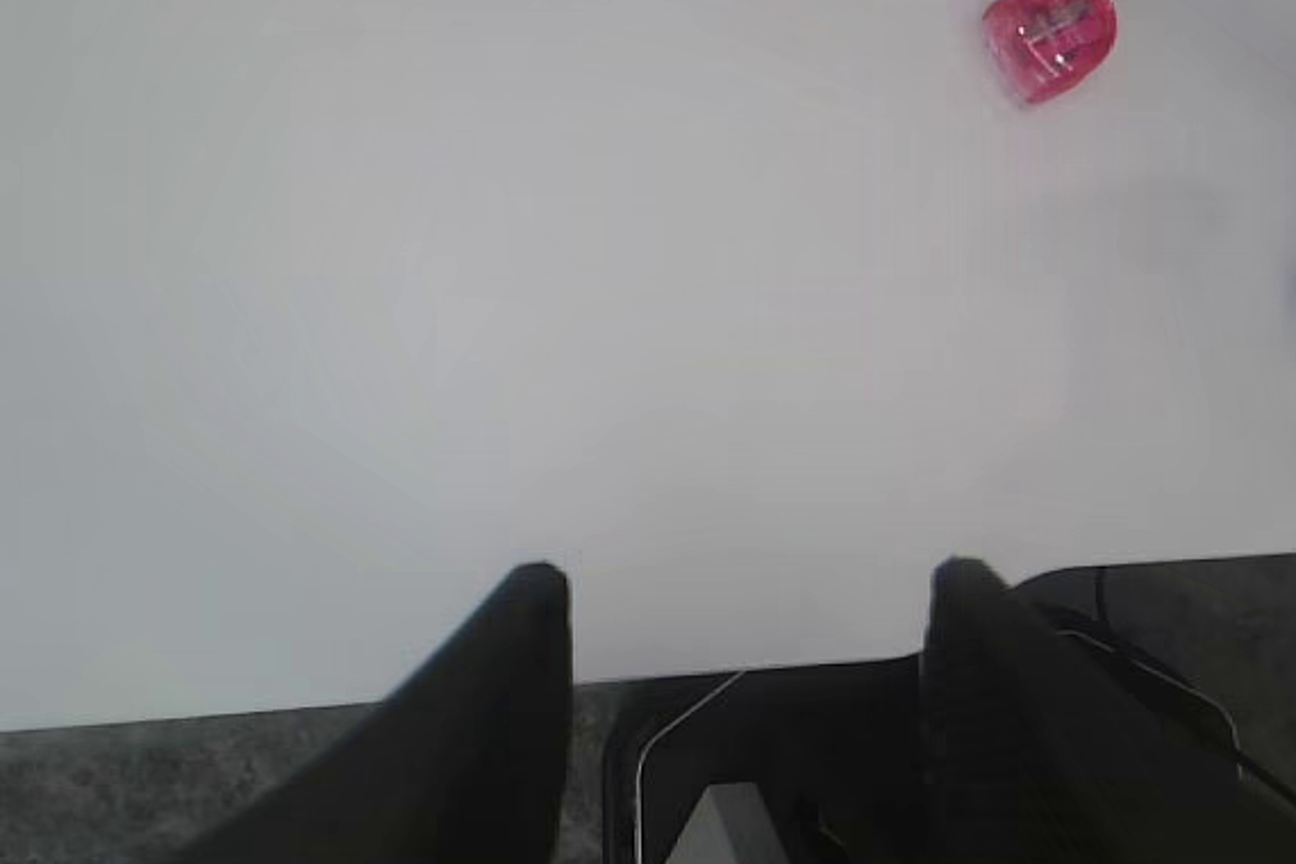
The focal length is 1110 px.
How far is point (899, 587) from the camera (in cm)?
35.2
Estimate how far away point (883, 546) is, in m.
0.354
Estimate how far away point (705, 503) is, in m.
0.348
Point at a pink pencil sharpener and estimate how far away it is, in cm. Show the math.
Location: (1053, 30)
Opposite edges: (995, 62), (1111, 4)
Size in pixels = √((1111 − 995)² + (62 − 4)²) = 130 px
Real size ≈ 4.2 cm
Distance from the camera = focal length × real size / size in pixels = 1110 × 4.2 / 130 = 35.9 cm
